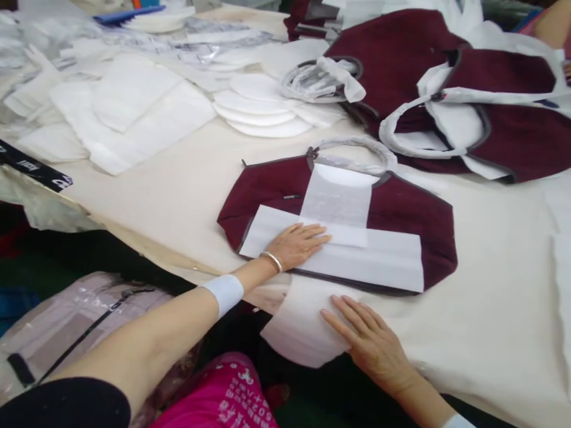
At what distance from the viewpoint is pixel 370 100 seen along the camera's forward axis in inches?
27.56

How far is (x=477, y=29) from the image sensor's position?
0.747 m

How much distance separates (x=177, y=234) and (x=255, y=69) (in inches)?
36.06

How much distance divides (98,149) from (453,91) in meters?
0.908

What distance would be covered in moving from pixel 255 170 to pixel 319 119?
32.5 centimetres

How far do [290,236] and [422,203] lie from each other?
0.317 meters

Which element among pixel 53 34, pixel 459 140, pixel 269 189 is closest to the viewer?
pixel 269 189

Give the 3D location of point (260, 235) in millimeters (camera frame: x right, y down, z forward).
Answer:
(-53, 55, 503)

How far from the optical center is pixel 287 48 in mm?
917

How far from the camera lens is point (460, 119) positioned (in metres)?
0.657

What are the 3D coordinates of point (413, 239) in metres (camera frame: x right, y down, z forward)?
(0.253, 0.066, 0.525)

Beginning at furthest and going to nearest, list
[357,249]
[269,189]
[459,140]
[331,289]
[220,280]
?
1. [459,140]
2. [269,189]
3. [357,249]
4. [331,289]
5. [220,280]

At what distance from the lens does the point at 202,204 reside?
56.0 centimetres

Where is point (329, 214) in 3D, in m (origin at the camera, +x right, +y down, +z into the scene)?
(0.096, 0.000, 0.562)

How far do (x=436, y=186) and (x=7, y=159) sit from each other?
113.8cm

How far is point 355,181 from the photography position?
601 millimetres

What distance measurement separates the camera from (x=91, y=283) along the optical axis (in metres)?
0.641

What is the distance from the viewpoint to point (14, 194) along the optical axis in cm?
67.3

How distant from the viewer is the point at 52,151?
570mm

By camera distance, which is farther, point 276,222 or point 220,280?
point 276,222

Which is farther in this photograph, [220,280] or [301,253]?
[301,253]

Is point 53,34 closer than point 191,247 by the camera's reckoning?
No

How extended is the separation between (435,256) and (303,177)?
1.125 ft
